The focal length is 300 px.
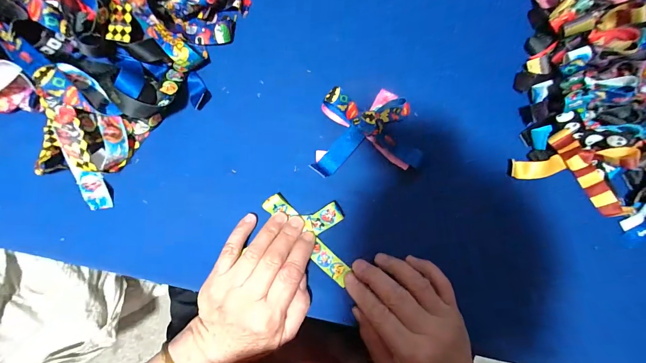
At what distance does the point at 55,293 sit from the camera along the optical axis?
0.79 meters

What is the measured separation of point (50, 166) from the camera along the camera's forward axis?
0.974 feet

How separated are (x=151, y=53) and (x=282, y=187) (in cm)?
19.1

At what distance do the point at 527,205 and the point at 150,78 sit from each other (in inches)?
20.11

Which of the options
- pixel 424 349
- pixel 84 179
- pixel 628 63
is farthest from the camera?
pixel 628 63

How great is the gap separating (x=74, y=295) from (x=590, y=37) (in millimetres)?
1192

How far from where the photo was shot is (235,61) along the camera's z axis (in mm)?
329

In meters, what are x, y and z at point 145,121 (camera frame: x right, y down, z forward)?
(-0.177, -0.060, 0.299)

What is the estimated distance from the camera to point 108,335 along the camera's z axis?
0.75 m

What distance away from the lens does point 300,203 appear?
13.12 inches

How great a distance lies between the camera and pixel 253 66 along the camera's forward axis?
0.33 metres

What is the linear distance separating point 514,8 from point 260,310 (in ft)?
1.49

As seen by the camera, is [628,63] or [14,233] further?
[628,63]

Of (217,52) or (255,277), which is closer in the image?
(255,277)

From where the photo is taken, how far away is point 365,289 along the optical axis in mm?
299

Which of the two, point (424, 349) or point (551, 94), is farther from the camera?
point (551, 94)

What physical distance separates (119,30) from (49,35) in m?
0.06

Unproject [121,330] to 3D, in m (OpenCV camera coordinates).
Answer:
(-0.642, 0.476, 0.960)

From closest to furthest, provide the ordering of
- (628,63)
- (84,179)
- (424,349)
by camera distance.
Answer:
(424,349), (84,179), (628,63)

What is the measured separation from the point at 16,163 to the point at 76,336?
2.547 ft

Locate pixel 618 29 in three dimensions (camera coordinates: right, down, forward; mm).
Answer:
(329, -170, 336)

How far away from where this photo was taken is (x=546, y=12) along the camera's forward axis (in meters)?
0.36

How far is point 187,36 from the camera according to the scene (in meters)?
0.32
